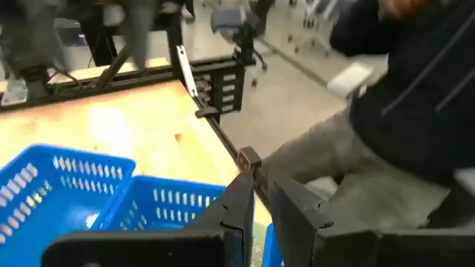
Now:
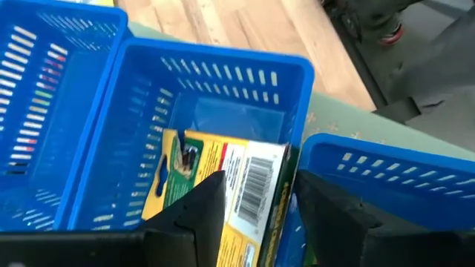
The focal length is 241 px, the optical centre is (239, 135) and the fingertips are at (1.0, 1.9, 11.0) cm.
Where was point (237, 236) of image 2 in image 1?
out of view
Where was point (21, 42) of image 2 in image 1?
[24, 177]
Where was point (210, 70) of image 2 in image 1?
[180, 199]
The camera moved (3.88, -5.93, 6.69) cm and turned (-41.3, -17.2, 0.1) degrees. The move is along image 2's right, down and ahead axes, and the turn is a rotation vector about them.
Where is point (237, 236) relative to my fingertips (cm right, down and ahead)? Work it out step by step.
In image 1: out of view, so can't triangulate
Depth by eye ~ 11.0 cm
Right of the camera = (x - centre x) * depth / focal length = (237 - 239) * 11.0 / 241 = -0.1 cm
Down from the camera = (y - centre y) * depth / focal length = (236 - 135) * 11.0 / 241 = 4.6 cm
From the fingertips = (right, down, depth) - fingertips = (-0.1, 4.6, 11.0) - (1.0, 1.9, 11.0) = (-1.1, 2.7, 0.0) cm
Is that point where the fingertips would close? no
